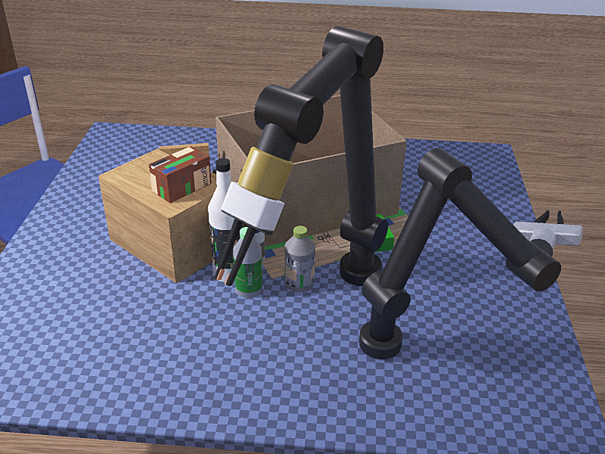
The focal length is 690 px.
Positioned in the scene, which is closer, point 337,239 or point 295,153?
point 337,239

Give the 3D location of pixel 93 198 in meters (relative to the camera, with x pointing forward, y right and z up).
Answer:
(1.874, -0.569, 0.077)

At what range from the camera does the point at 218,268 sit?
113.8cm

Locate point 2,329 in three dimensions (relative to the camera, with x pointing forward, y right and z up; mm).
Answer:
(1462, -637, -218)

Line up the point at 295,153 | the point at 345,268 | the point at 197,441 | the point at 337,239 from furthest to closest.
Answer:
1. the point at 295,153
2. the point at 337,239
3. the point at 345,268
4. the point at 197,441

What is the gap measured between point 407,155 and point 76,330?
1.110 meters

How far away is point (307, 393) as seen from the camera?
1334 millimetres

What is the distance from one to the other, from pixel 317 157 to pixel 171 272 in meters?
0.620

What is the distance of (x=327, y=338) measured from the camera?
145.6cm

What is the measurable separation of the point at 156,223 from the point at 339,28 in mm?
605

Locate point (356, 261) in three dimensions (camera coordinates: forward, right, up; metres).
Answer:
(1.580, 0.124, -0.079)

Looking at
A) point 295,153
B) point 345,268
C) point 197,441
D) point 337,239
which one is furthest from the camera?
point 295,153

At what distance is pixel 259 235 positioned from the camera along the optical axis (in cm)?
161.5

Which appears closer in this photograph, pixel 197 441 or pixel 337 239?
pixel 197 441

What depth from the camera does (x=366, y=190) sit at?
1434 millimetres

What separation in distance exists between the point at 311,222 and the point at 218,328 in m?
0.399

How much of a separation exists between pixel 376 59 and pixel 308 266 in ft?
1.675

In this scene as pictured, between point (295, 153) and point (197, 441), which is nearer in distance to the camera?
point (197, 441)

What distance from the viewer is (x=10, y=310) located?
4.952 ft

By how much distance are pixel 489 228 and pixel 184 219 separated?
0.661m

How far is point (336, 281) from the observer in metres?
1.607

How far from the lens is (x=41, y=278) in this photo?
63.00 inches

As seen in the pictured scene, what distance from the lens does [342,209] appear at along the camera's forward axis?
68.79 inches
